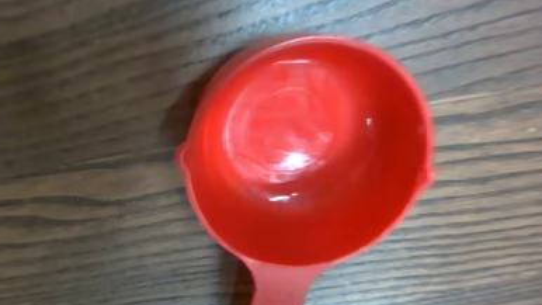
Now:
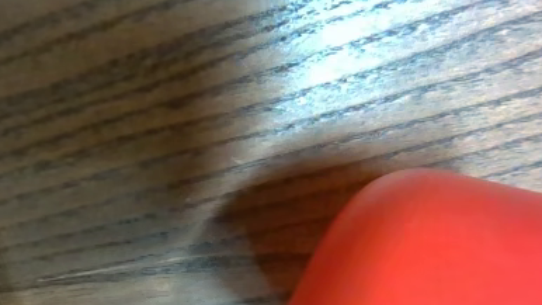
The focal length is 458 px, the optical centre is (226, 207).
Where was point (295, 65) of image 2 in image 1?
[230, 11]
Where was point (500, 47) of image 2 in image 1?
out of view
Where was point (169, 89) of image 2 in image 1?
[149, 28]
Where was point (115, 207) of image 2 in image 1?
[114, 111]
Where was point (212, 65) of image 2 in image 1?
[176, 11]
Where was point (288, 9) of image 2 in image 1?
out of view
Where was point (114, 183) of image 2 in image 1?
[113, 94]
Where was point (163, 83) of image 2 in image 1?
[145, 24]
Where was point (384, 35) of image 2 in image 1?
out of view
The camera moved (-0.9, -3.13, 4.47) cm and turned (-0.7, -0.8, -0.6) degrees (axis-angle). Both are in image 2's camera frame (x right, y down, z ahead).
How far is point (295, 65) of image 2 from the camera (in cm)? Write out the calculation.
Same point in image 1: (230, 11)
Lens distortion: small
Without the rotation = (230, 11) rotated by (0.7, 0.8, 0.6) degrees = (239, 4)
Parallax in y = 4 - 65 = -61 px
Pixels from centre = 4 - 207 = -203 px
Depth = (focal length * move down - pixels from centre * move ahead) / parallax = (458 * (-3.13) - (-203) * 4.47) / (-61) = (-1433.54 - (-907.41)) / (-61) = -526.13 / (-61) = 8.6 cm
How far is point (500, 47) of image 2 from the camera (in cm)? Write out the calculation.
Same point in image 1: out of view, so can't triangulate
Depth by eye: about 8.6 cm
